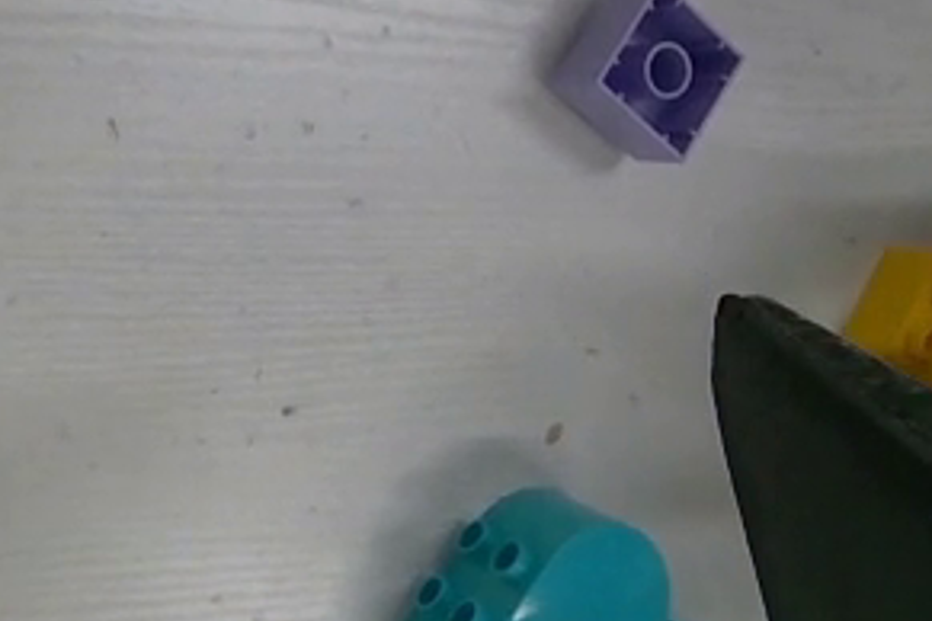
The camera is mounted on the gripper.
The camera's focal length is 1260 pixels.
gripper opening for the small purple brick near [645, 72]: 3.6 centimetres
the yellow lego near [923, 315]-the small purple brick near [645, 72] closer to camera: The small purple brick
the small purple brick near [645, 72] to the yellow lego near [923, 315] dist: 11.4 centimetres
